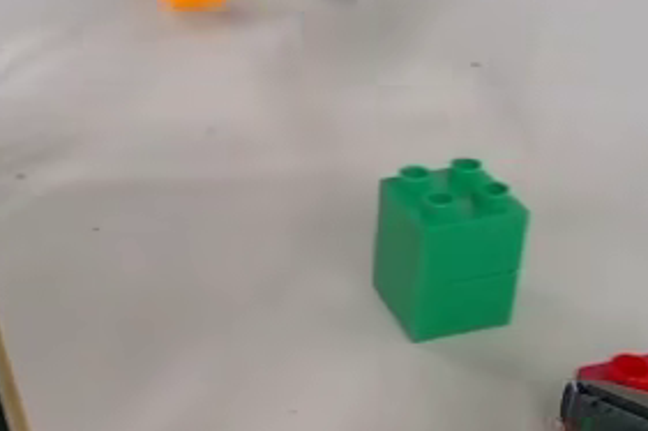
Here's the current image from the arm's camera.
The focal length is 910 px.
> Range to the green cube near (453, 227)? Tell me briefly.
In camera coordinates, the green cube near (453, 227) has a depth of 24.4 cm.
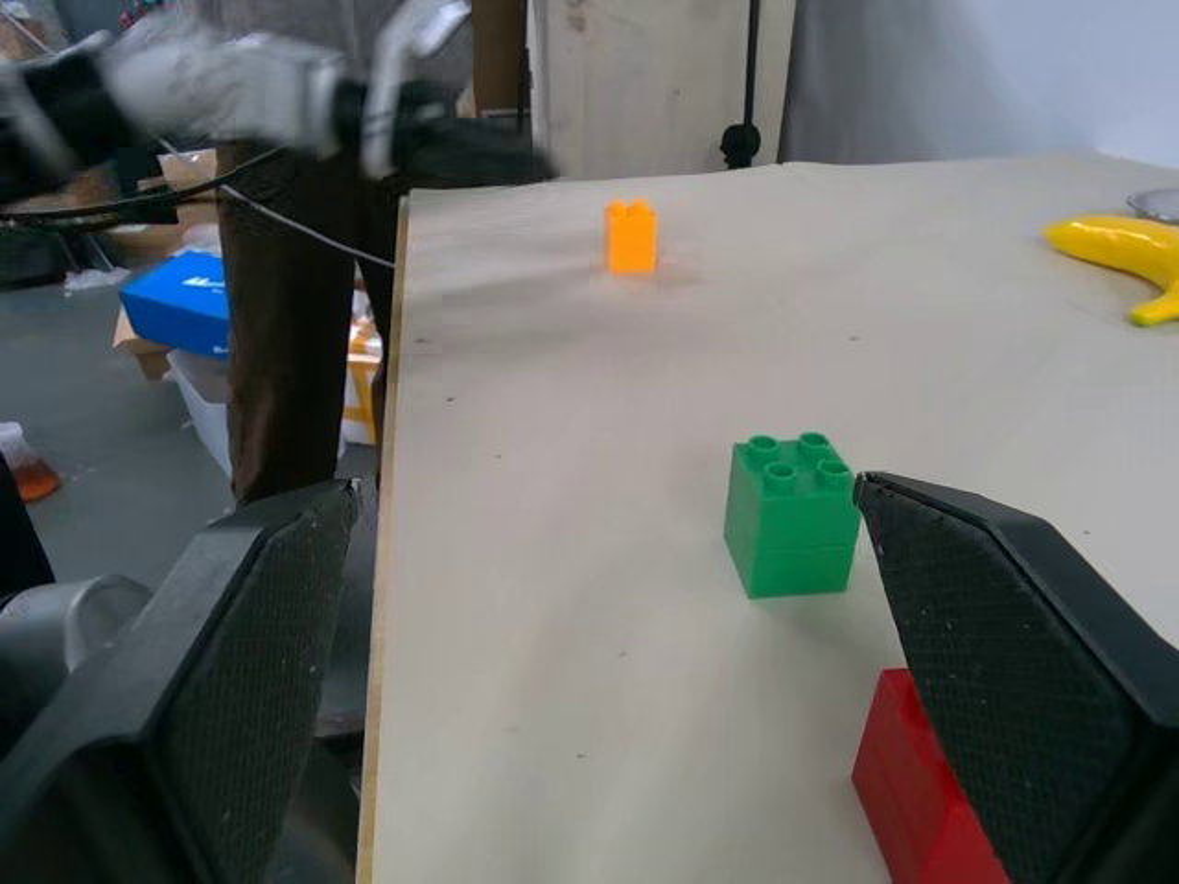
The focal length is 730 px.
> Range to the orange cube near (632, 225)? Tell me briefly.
In camera coordinates, the orange cube near (632, 225) has a depth of 48.2 cm.
